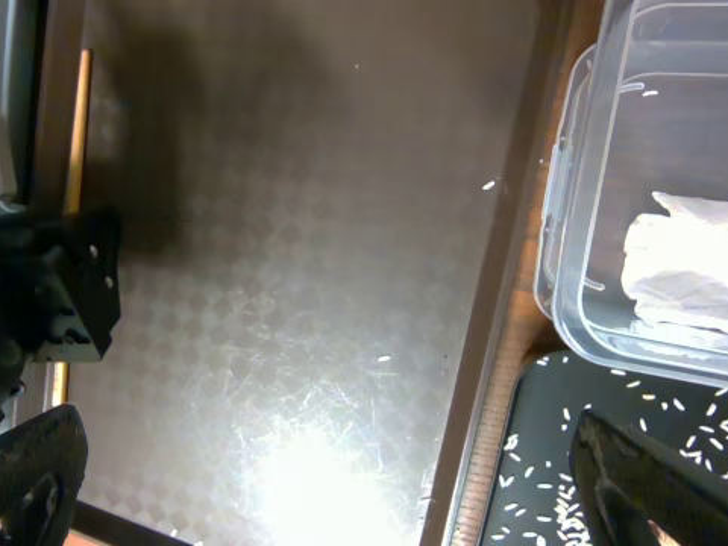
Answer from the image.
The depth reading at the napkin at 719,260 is 22.5 cm.
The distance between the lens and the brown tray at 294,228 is 28.4 cm.
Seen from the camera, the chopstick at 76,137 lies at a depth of 30.3 cm.
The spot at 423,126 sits 26.6 cm from the camera.
